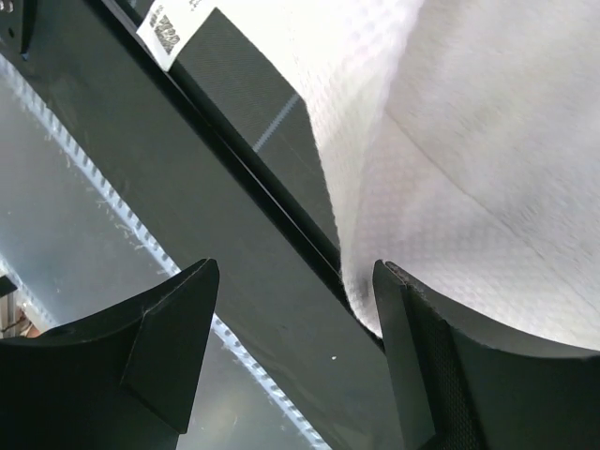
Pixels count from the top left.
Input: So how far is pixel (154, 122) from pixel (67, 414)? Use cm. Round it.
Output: 20 centimetres
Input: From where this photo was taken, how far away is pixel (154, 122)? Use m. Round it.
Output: 0.23 metres
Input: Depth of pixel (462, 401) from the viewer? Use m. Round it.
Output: 0.07 metres
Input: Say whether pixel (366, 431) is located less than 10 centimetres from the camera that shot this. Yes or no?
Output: No
